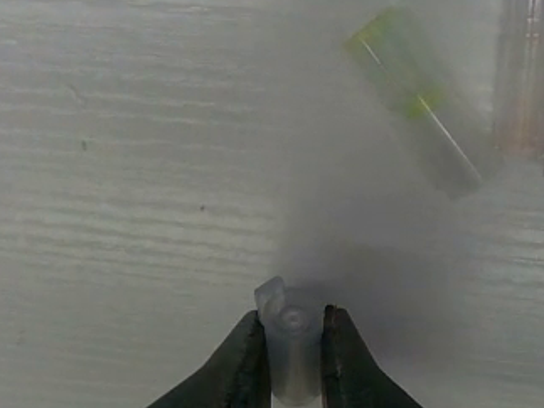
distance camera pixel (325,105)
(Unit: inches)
5.5 in
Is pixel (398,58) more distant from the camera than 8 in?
No
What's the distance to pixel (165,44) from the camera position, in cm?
14.2 cm
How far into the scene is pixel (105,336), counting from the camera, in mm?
166 mm
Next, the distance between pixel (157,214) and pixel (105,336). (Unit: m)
0.036 m
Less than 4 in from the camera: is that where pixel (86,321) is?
No
